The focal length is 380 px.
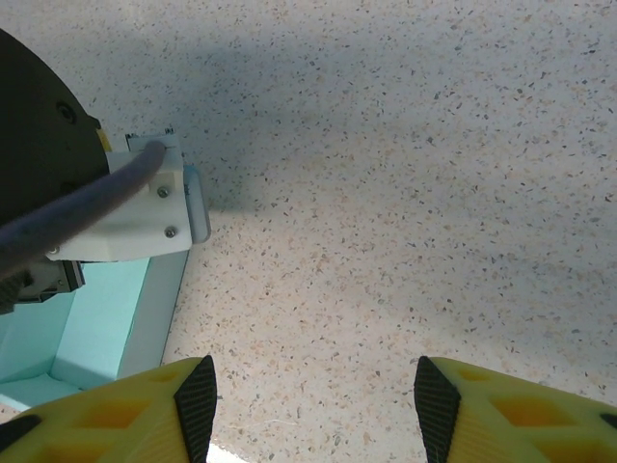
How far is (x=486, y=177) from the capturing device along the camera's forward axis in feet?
0.720

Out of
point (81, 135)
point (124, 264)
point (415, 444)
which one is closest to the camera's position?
point (81, 135)

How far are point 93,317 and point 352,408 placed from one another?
0.682 feet

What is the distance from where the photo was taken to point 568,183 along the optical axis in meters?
0.204

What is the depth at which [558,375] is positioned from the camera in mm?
183

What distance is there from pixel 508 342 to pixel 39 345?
31.5 cm

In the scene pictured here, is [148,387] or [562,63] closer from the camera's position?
[148,387]

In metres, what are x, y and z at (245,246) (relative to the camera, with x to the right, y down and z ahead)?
(-0.045, 0.008, 0.261)

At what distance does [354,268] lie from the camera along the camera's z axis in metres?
0.232

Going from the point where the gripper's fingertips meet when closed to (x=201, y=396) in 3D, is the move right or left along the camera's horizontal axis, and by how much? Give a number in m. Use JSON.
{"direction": "left", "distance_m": 0.025}

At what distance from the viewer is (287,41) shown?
0.297 m

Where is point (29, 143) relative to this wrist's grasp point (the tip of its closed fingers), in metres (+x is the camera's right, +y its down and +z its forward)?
(-0.073, -0.058, 0.002)

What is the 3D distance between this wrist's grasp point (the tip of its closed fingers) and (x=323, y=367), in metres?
0.136

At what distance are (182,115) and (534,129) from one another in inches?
10.21

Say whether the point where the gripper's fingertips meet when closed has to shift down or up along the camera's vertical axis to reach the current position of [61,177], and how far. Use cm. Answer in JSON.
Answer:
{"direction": "up", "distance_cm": 5.0}

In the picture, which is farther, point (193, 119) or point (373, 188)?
point (193, 119)

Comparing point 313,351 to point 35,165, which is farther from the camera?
point 313,351

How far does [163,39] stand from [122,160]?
0.791ft

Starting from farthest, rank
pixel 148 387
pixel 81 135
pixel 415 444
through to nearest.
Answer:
pixel 415 444, pixel 81 135, pixel 148 387

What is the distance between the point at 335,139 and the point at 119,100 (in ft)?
0.729

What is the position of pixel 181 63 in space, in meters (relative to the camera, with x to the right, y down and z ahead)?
(-0.114, -0.153, 0.332)

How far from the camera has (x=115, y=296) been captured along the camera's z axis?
28.5cm

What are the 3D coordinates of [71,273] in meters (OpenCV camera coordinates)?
(-0.123, 0.020, 0.193)

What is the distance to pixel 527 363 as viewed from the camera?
18.9 centimetres

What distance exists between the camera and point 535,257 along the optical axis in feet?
0.656

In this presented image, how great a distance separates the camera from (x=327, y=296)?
233 millimetres

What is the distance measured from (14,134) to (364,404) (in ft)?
0.643
